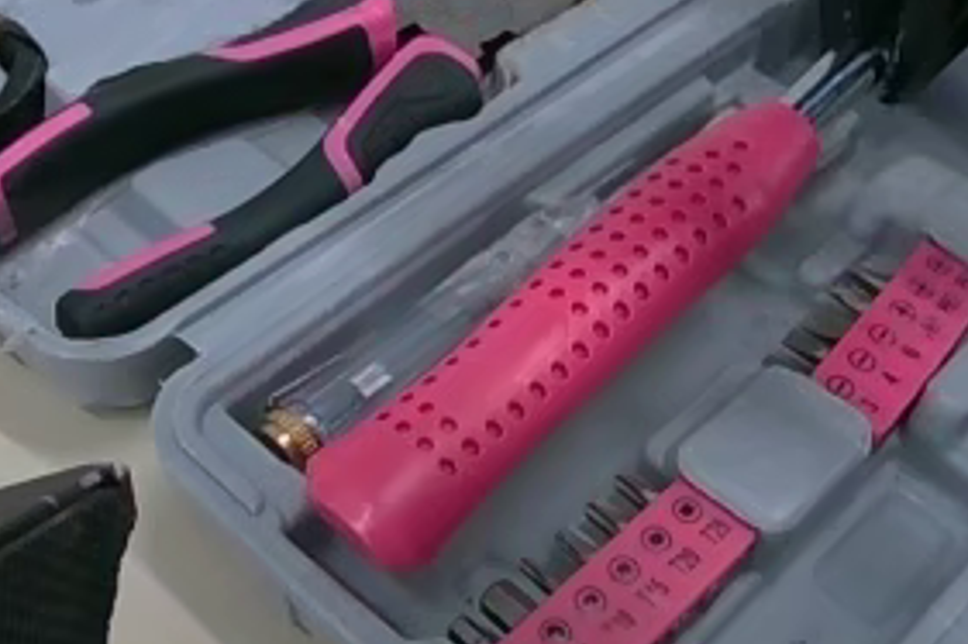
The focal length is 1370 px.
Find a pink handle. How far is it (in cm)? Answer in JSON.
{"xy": [397, 480], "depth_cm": 19.5}
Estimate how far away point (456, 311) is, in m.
0.24
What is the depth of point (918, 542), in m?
0.22
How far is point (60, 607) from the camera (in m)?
0.09
